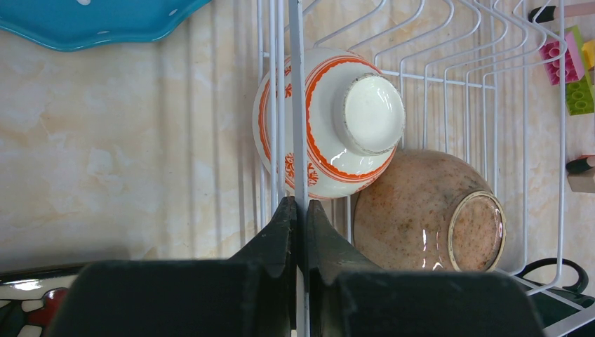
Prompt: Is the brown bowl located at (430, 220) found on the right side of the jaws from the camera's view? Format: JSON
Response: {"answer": true}

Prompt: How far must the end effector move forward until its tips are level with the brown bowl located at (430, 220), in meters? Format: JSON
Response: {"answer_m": 0.027}

